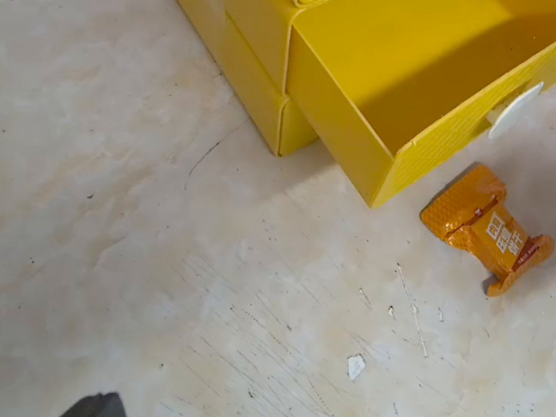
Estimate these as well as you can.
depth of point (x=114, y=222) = 360 mm.
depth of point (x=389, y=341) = 342 mm.
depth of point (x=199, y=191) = 371 mm.
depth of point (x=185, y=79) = 404 mm.
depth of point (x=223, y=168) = 379 mm.
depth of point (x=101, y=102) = 392 mm.
